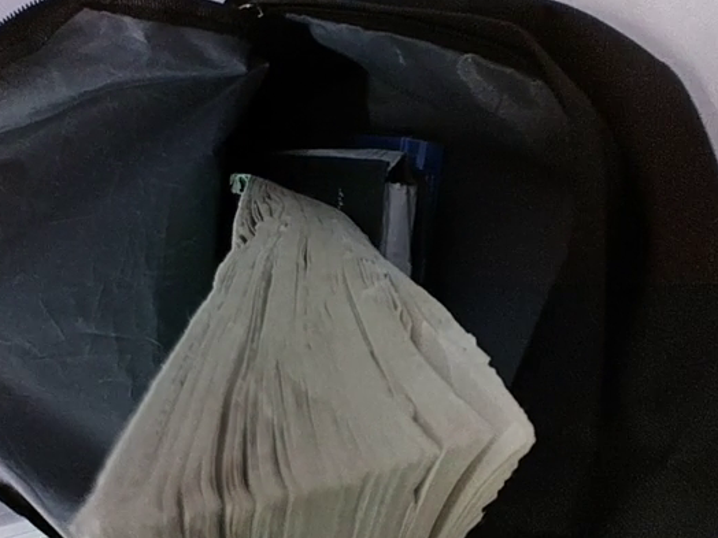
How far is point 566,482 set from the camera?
121 mm

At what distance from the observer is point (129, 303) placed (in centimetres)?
18.5

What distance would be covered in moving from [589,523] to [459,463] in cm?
8.9

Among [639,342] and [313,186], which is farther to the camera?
[313,186]

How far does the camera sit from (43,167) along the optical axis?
0.152 m

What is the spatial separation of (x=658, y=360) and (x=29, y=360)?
23.0 centimetres

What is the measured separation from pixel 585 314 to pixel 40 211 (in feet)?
0.641

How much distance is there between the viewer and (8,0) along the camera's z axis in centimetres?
37.4

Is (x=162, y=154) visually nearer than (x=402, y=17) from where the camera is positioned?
No

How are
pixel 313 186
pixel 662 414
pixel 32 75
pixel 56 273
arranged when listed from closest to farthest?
pixel 662 414, pixel 32 75, pixel 56 273, pixel 313 186

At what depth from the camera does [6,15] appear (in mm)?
378

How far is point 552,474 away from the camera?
0.406 feet

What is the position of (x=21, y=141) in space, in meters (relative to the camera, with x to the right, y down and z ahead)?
(-0.128, -0.050, 0.143)

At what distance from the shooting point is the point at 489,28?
0.131m

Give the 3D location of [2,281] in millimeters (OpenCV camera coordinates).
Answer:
(-144, 4, 153)

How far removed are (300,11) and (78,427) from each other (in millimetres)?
210

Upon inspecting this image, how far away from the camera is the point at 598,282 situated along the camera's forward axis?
0.388ft

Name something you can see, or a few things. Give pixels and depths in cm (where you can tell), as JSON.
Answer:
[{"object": "dark-blue book", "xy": [377, 180], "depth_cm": 18.3}, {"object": "student bag", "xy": [47, 226], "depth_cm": 16.0}, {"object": "green paperback", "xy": [322, 460]}]
